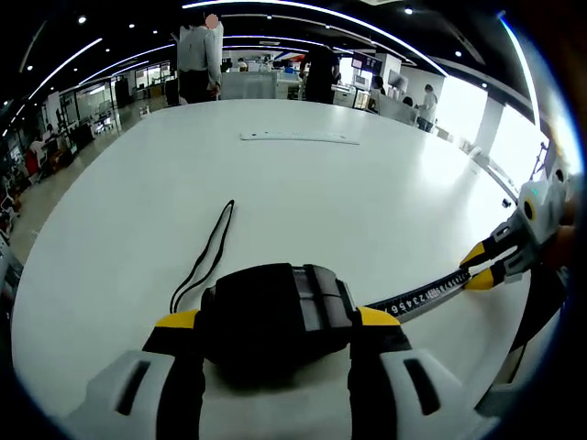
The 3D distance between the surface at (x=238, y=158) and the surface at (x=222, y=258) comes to 206 mm.
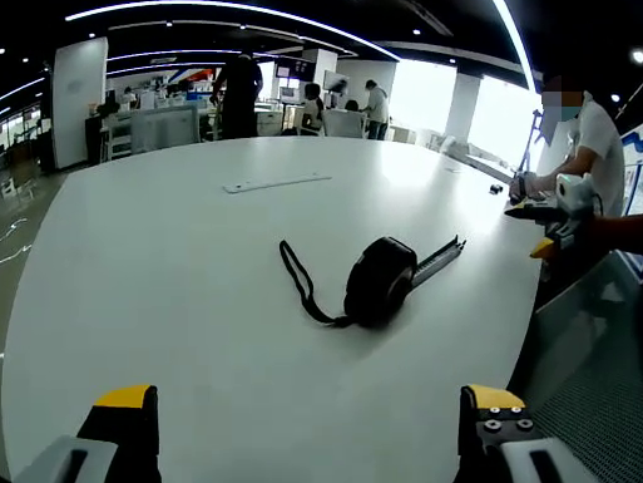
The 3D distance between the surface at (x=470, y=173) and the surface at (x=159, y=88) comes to 6459 mm.
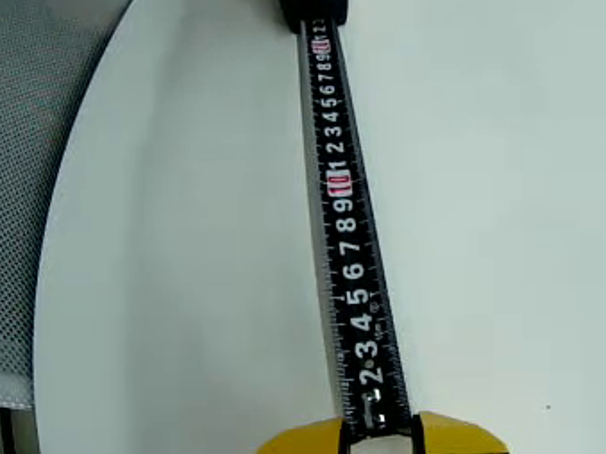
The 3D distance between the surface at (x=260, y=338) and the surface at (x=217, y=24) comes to 232 mm.
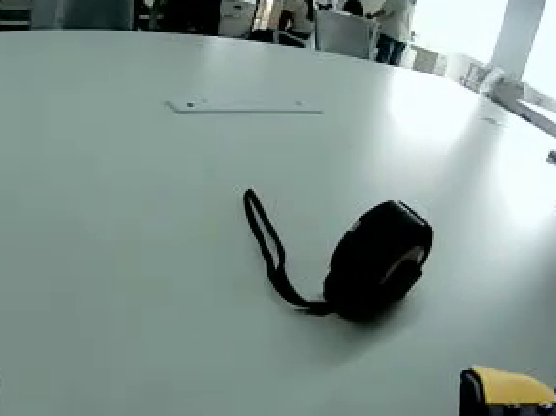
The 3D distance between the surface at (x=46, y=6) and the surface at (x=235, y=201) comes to 1482 mm.
